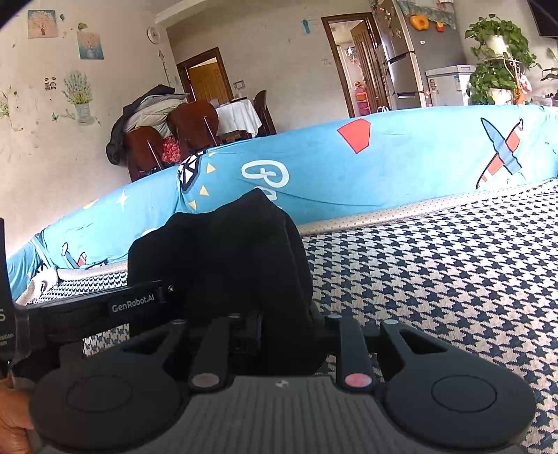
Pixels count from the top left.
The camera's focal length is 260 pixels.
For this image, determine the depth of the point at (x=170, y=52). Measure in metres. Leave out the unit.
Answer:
2.490
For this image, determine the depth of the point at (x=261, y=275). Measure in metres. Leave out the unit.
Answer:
0.152
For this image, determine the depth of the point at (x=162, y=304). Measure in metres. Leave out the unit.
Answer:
0.154
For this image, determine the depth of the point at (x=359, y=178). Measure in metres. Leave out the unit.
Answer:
0.428
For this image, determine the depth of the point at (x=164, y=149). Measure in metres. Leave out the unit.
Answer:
1.636
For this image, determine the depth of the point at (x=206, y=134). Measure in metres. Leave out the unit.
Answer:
1.590
